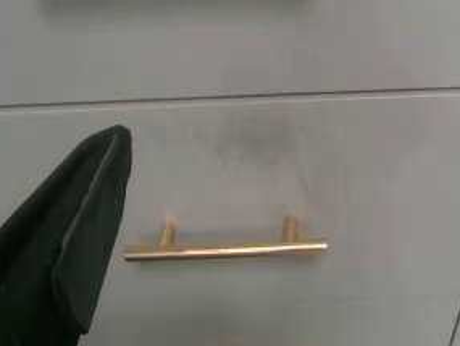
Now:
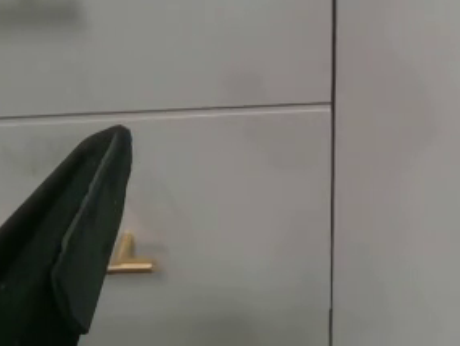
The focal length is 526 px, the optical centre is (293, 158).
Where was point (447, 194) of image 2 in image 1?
out of view
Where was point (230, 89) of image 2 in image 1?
[435, 69]
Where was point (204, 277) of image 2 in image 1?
[351, 263]
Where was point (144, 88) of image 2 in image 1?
[353, 68]
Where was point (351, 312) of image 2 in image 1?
out of view
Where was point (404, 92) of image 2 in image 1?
out of view
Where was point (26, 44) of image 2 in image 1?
[251, 23]
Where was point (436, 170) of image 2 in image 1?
out of view
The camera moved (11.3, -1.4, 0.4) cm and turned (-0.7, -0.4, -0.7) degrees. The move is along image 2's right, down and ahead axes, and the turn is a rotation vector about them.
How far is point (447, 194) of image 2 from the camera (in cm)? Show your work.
Match in image 1: out of view, so can't triangulate
Estimated depth ≈ 34.0 cm
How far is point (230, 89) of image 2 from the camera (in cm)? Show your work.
Match in image 1: (435, 69)
Lens distortion: small
Corrected for the turn = (435, 69) rotated by (0.7, 0.4, 0.7) degrees = (440, 64)
Parallax in x = 440 - 230 = 210 px
Pixels from centre = 440 - 293 = 147 px
Depth = (focal length * move right - pixels from centre * move ahead) / parallax = (526 * 11.3 - 147 * 0.4) / 210 = (5943.8 - 58.8) / 210 = 5885 / 210 = 28.0 cm
